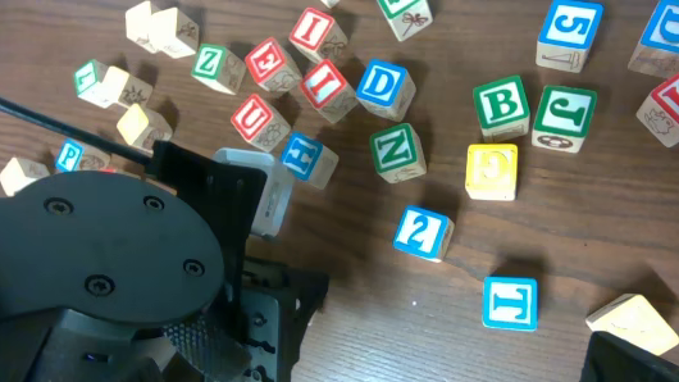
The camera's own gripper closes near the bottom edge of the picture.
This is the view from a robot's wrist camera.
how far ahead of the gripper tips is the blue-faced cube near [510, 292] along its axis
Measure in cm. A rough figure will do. Something like 14 cm.
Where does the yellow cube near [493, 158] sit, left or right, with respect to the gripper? Right.
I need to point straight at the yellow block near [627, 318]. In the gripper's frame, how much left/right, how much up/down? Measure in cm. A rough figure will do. In gripper coordinates, pointing the fingers straight at the yellow block near [627, 318] calls for a shift of 14 cm to the right and 7 cm down.
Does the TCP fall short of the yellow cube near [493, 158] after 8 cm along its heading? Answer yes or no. Yes
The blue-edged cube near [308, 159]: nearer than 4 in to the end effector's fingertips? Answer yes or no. No
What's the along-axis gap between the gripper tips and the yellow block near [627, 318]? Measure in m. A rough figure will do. That'd be 0.11 m.
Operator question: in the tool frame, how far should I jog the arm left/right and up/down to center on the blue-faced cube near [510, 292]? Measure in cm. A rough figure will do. It's 9 cm to the right and 7 cm down in the gripper's frame.
